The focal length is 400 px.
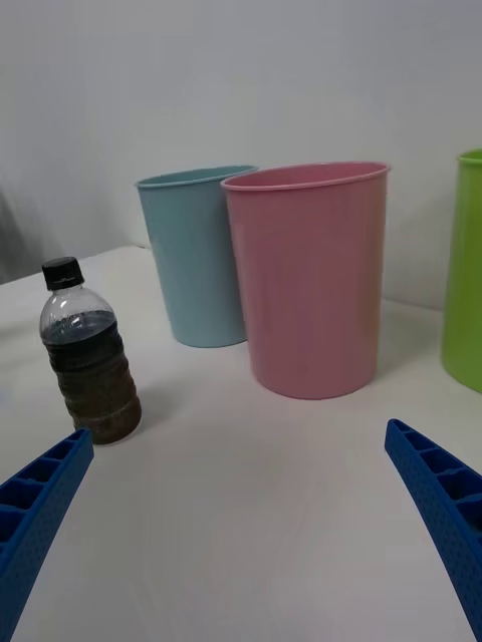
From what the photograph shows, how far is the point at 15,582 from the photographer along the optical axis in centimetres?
8.8

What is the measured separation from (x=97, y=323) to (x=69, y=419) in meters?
0.151

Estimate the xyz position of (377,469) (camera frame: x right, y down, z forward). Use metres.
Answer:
(0.116, 0.121, 0.326)

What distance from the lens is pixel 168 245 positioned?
0.488 metres

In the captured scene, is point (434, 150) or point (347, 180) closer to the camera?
point (347, 180)

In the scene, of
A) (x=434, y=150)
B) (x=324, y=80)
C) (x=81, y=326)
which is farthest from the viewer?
(x=324, y=80)

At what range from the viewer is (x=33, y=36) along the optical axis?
1.060 m

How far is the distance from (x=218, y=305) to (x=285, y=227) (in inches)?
7.84

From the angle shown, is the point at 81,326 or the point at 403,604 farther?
the point at 81,326

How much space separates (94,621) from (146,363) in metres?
0.316

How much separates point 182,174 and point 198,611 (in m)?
0.525

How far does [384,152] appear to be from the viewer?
1.748ft

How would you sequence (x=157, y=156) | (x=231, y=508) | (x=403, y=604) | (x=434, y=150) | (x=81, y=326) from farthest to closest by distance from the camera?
(x=157, y=156) > (x=434, y=150) > (x=81, y=326) > (x=231, y=508) > (x=403, y=604)

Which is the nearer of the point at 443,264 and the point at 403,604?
the point at 403,604

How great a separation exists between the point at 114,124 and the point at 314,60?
0.585 meters

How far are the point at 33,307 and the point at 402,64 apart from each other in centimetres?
72.9

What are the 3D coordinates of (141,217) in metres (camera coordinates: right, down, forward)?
(-0.251, -0.281, 1.035)

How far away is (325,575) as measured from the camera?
255 millimetres

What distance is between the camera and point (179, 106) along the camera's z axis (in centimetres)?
77.3

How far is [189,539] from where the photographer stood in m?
0.289

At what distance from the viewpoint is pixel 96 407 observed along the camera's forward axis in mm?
371

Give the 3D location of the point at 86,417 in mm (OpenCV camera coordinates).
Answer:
(-143, 90, 376)

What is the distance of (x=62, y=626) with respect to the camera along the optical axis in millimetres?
245
